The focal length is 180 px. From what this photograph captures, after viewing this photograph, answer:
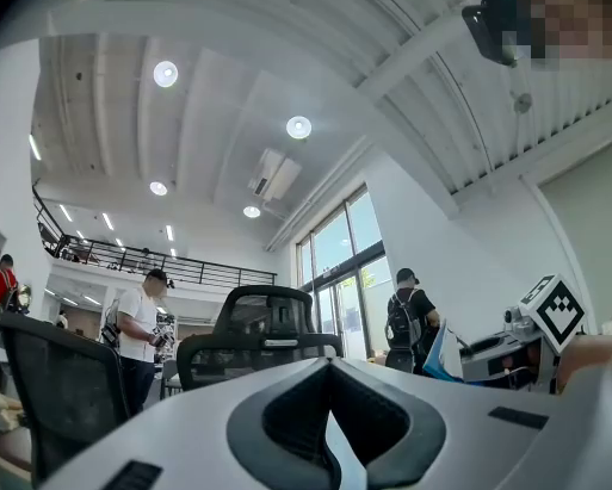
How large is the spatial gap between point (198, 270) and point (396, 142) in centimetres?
589.7

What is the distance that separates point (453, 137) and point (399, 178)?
65.34 inches

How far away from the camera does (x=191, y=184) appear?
17.825 ft

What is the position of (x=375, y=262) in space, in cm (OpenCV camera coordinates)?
(141.4, 35.0, 349.9)

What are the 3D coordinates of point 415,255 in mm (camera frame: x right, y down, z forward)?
(1653, 130, 2428)

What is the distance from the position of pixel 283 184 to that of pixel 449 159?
418.0 centimetres

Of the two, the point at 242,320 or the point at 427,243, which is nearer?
the point at 242,320

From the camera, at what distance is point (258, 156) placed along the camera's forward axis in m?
4.689

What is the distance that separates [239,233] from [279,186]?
230.2cm

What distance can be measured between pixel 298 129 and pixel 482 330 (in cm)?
466.8

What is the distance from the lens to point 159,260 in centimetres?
467.5

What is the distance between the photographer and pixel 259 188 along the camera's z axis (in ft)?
15.054

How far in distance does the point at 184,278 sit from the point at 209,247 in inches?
49.91

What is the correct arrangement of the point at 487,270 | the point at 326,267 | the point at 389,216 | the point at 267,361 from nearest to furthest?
the point at 267,361 → the point at 487,270 → the point at 389,216 → the point at 326,267

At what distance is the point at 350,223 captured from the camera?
435.6 centimetres

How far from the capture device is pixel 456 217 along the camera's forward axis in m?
2.000

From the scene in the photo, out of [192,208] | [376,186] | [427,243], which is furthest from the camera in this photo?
[192,208]

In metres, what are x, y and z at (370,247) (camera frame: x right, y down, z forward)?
(1.324, 0.032, 3.571)

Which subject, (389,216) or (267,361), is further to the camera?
(389,216)

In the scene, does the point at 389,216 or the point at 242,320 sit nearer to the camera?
the point at 242,320

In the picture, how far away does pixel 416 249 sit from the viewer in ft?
7.984

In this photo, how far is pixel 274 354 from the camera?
441mm

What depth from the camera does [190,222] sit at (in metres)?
5.521
